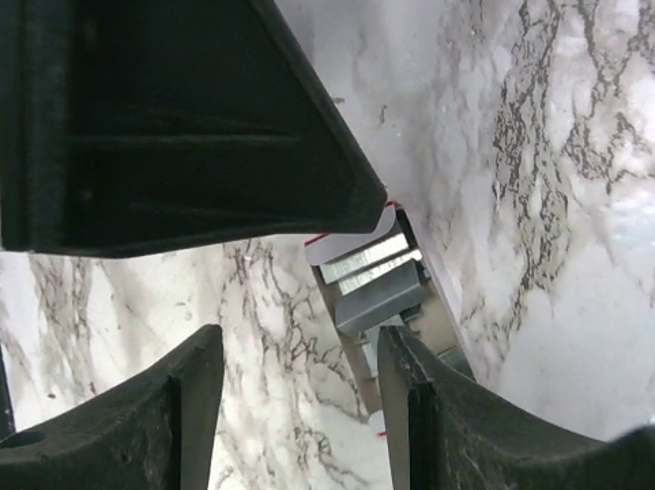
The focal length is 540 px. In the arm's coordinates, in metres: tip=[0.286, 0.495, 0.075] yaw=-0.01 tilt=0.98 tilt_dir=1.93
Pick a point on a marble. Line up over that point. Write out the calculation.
Marble: pixel (548, 95)
Spot straight below the gripper: (359, 321)
Gap right in the image: about 0.061 m
Gap up in the image: about 0.072 m
Image right, in the arm's axes = (cos(yaw), sin(yaw)) = (cos(-0.01), sin(-0.01)) = (1.000, -0.010)
Image up, in the arm's axes = (-sin(yaw), cos(yaw)) = (0.010, 1.000)
Move = gap right * image right + gap up * image up = 0.061 * (1.000, -0.010) + 0.072 * (0.010, 1.000) = (0.062, 0.071) m
Goal = tip + move = (0.286, 0.495) + (0.062, 0.071) = (0.348, 0.566) m
Distance to move = sqrt(0.062^2 + 0.071^2) = 0.094 m
Lined up to begin with (within 0.02 m)? 0.094 >= 0.02, so no
